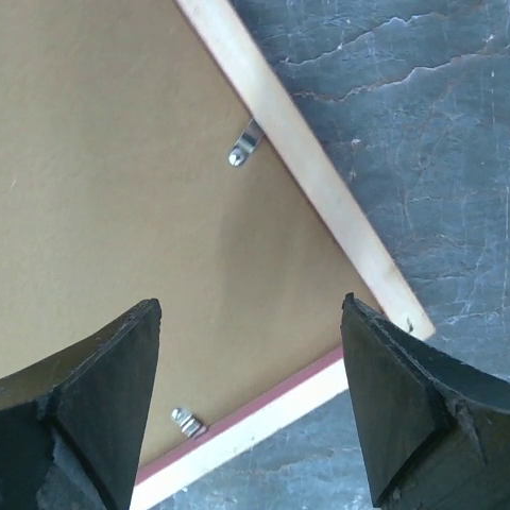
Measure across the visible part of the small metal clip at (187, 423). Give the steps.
Real span ≈ 1.8 cm
Endpoints: (173, 409), (198, 434)
Apparent span = sqrt((198 - 173)^2 + (434 - 409)^2) = 35 px
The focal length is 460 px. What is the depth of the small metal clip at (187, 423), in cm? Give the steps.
Distance from the camera = focal length * real span / apparent span = 460 * 1.8 / 35 = 23.7 cm
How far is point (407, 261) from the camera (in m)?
0.218
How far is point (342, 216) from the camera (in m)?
0.194
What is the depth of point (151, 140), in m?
0.196
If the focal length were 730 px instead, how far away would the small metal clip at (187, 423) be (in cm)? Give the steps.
Distance from the camera = focal length * real span / apparent span = 730 * 1.8 / 35 = 37.5 cm
